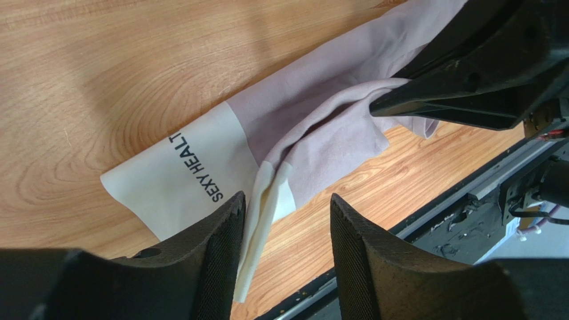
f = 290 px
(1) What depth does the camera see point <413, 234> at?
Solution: Close to 32.3 cm.
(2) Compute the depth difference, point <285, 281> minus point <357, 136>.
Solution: Around 4.5 cm deeper.
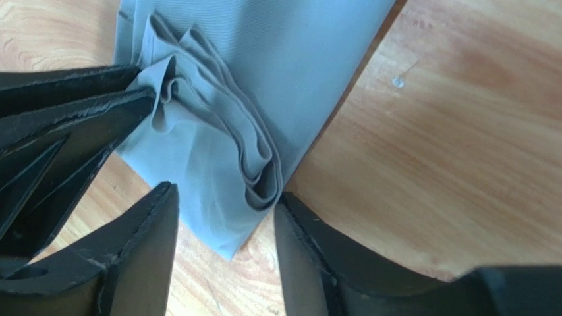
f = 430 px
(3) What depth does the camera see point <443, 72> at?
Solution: Close to 11.4 cm.
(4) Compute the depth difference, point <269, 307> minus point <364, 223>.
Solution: Around 3.6 cm deeper.
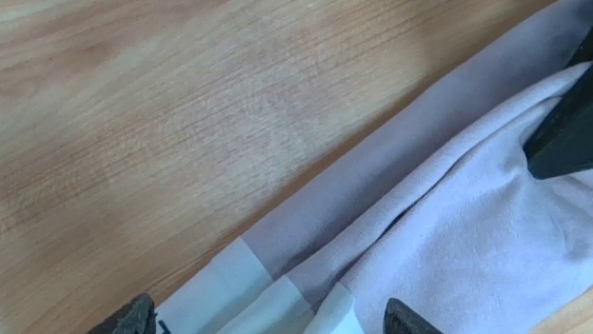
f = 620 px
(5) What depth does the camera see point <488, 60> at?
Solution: Close to 18.9 cm.
